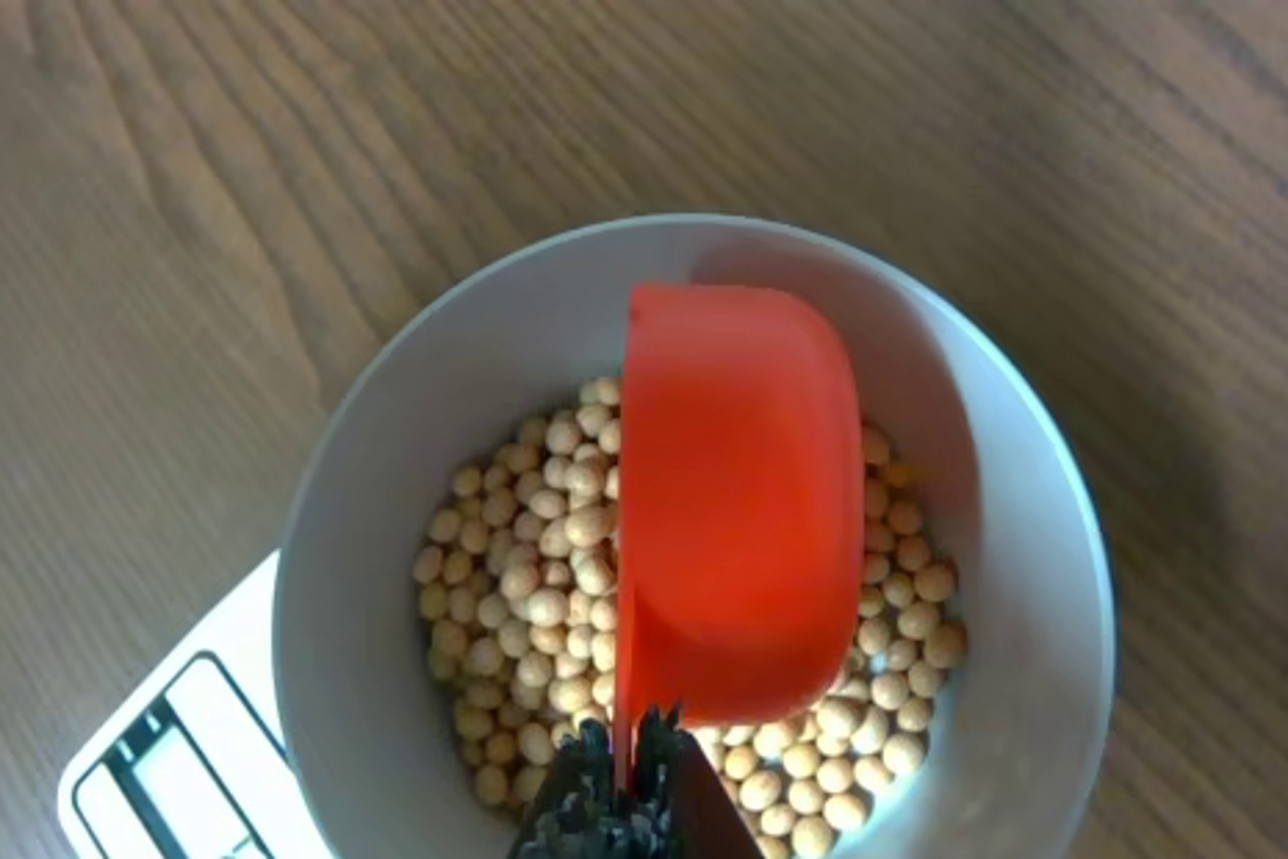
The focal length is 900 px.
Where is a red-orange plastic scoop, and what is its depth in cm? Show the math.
Location: (738, 458)
Edges: (736, 720), (743, 288)
Span in pixels = √((743 − 736)² + (720 − 288)²) = 432 px
Actual span ≈ 5.7 cm
Distance = focal length × actual span ÷ span in pixels = 900 × 5.7 ÷ 432 = 11.9 cm
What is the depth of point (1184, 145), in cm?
20.7
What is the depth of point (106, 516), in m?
0.25
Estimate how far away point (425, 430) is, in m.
0.16
